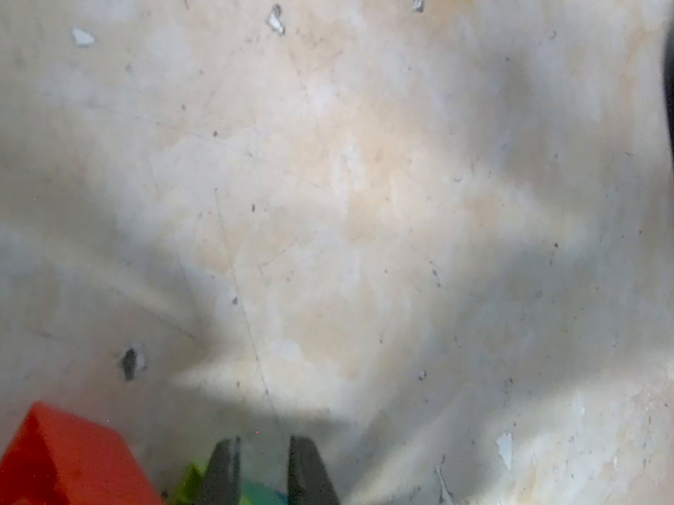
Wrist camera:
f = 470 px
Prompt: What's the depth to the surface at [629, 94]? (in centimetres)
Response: 26.2 cm

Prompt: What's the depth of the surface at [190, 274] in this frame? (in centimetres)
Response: 10.3 cm

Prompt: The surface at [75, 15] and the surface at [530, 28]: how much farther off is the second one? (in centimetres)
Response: 10.9 cm

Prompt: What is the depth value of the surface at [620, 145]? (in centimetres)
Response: 26.4 cm

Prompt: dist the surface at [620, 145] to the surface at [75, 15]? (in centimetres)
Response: 26.9 cm

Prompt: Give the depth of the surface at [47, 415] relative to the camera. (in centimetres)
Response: 8.2 cm

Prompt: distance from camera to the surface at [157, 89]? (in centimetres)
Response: 9.0 cm

